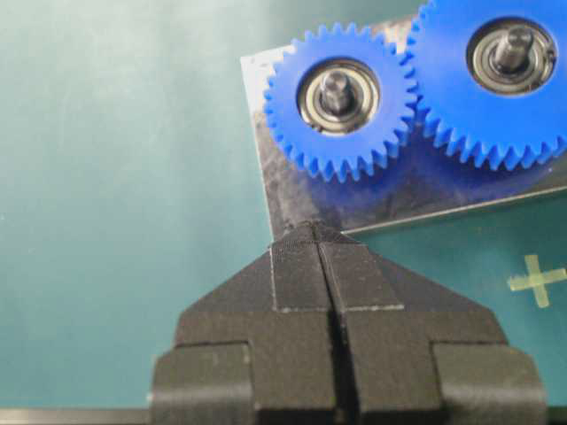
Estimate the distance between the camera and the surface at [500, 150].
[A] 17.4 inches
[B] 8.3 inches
[B] 8.3 inches
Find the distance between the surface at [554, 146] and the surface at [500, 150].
0.7 inches
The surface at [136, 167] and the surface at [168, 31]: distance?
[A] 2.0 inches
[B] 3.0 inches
[B] 3.0 inches
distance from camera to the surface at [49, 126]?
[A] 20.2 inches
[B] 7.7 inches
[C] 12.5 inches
[C] 12.5 inches
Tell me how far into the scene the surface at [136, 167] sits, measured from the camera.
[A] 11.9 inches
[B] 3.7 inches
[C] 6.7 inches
[A] 11.9 inches
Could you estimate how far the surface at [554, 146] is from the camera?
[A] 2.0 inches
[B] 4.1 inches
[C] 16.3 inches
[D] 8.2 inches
[D] 8.2 inches
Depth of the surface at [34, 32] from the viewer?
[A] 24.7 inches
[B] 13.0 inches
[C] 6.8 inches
[B] 13.0 inches
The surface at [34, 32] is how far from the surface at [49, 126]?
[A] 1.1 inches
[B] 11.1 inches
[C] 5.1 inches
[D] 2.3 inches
[D] 2.3 inches
